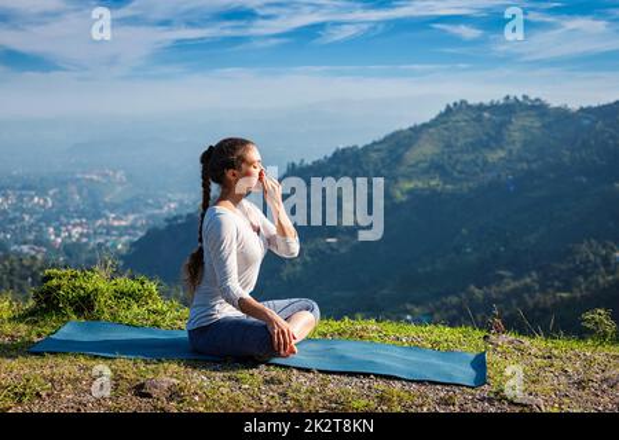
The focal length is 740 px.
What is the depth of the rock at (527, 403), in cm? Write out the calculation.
Endpoints: (510, 399), (544, 411)
True span ~ 24.5 cm
Span in pixels = sqrt((544 - 510)**2 + (411 - 399)**2) = 36 px
Distance = focal length * true span / span in pixels = 740 * 24.5 / 36 = 503.6 cm
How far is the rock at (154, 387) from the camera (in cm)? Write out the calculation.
Endpoints: (135, 389), (176, 387)
True span ~ 28.6 cm
Span in pixels = sqrt((176 - 135)**2 + (389 - 387)**2) = 41 px
Distance = focal length * true span / span in pixels = 740 * 28.6 / 41 = 516.2 cm
